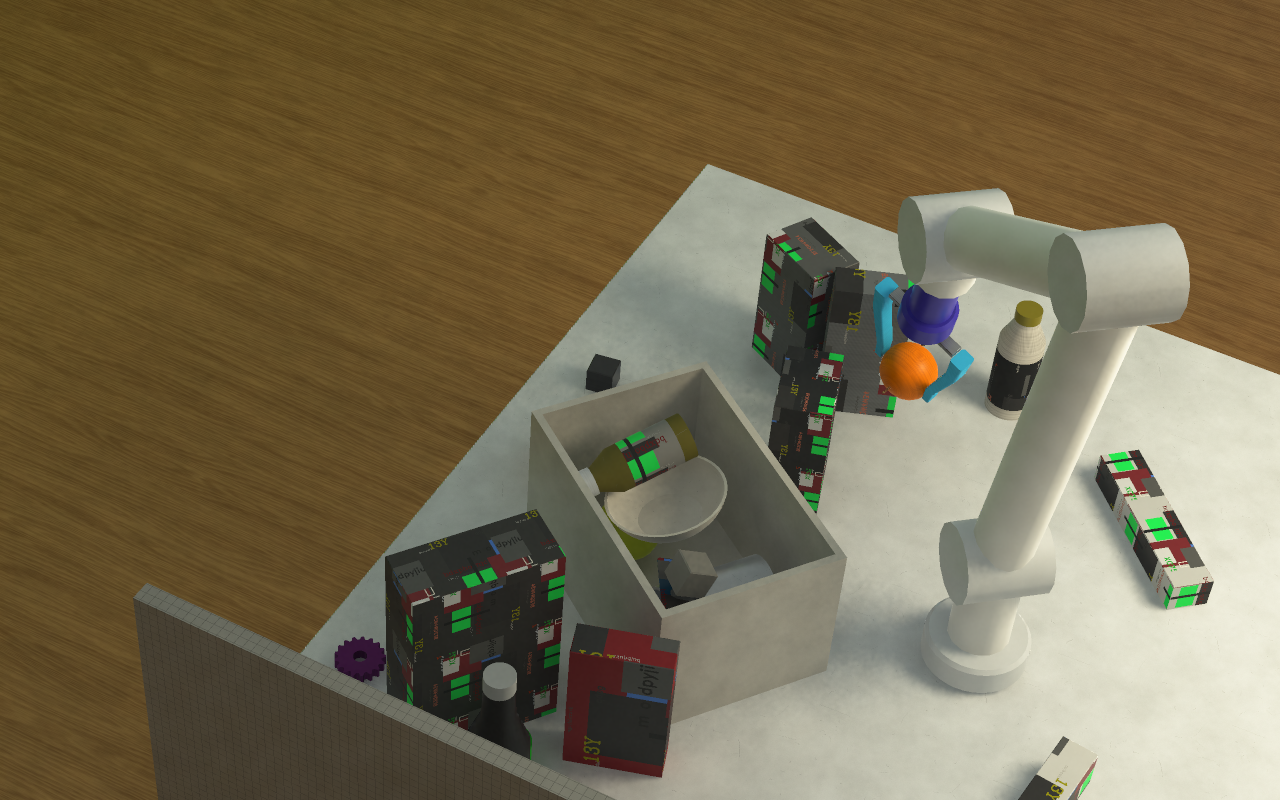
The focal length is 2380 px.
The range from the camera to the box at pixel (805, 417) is 2.45 m.
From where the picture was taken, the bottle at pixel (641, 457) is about 2.39 m away.
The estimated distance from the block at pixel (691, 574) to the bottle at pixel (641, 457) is 0.15 m.
